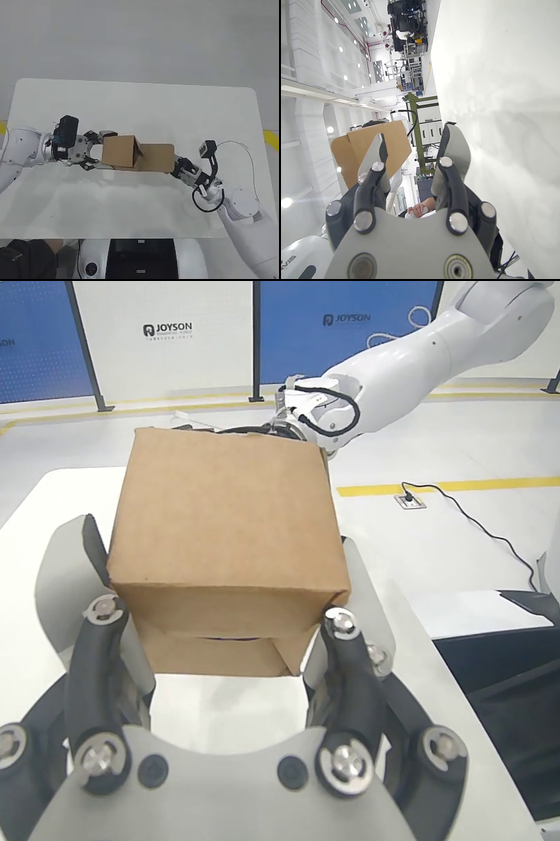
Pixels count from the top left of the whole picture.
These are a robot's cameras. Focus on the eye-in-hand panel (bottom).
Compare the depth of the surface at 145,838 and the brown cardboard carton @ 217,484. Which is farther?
the brown cardboard carton @ 217,484
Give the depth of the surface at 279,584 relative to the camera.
~9.6cm
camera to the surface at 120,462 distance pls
~198.4cm
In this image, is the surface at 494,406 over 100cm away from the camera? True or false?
true
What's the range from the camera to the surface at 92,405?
~272.3cm
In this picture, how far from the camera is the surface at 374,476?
~197.4cm
